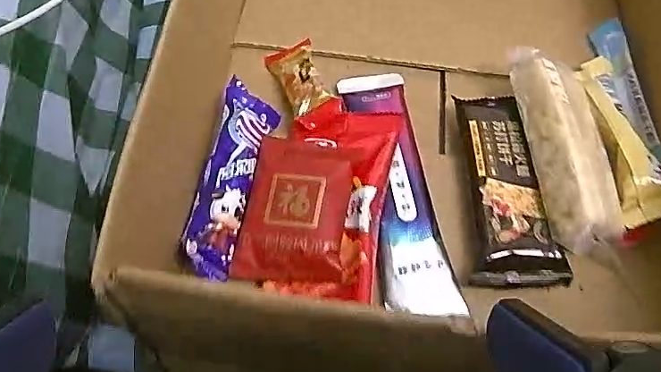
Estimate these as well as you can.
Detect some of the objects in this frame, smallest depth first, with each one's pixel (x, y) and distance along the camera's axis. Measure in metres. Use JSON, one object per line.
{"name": "black snack packet", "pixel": [518, 247], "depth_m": 0.315}
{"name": "red snack packet", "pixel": [292, 227], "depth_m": 0.323}
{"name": "blue snack packet", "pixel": [213, 224], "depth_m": 0.327}
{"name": "red snack packet", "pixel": [368, 142], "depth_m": 0.351}

